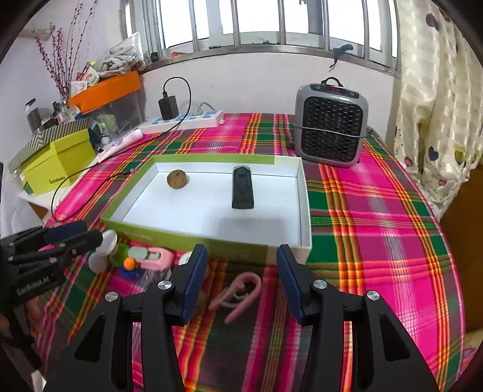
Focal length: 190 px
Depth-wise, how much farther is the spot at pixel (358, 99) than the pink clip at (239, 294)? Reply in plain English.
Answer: The spot at pixel (358, 99) is more remote from the camera than the pink clip at (239, 294) by 5 centimetres.
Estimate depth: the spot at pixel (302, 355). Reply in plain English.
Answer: In this image, the depth of the spot at pixel (302, 355) is roughly 10 centimetres.
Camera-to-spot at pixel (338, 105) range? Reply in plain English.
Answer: The spot at pixel (338, 105) appears at a camera distance of 21 centimetres.
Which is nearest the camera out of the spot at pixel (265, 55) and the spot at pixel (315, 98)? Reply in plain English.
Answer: Looking at the spot at pixel (265, 55) and the spot at pixel (315, 98), what sits nearer the lens is the spot at pixel (315, 98).
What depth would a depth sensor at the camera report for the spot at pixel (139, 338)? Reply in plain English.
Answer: The spot at pixel (139, 338) sits 12 centimetres from the camera.
